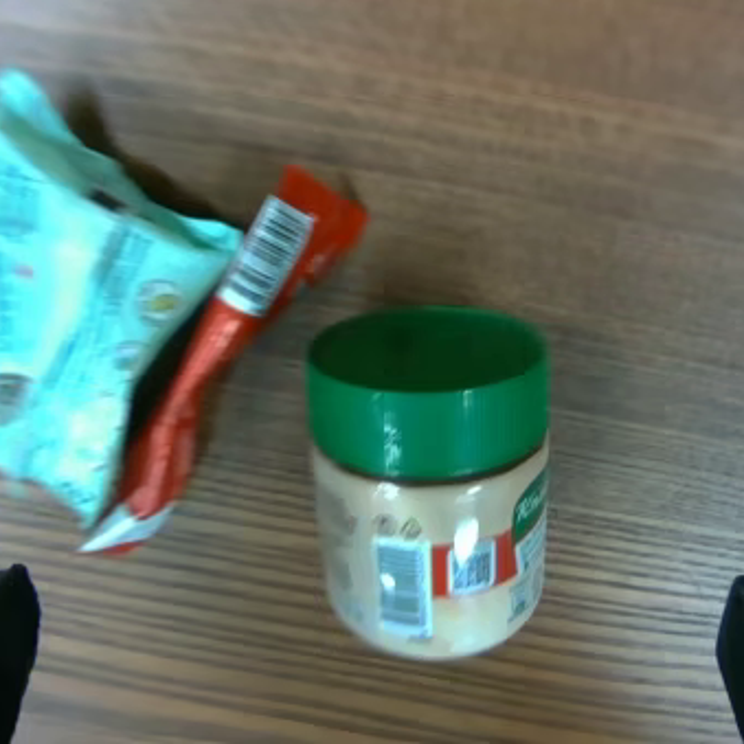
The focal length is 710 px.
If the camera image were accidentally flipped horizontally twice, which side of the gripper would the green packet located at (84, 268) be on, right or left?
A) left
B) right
A
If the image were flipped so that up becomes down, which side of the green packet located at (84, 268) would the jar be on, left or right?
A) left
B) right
B
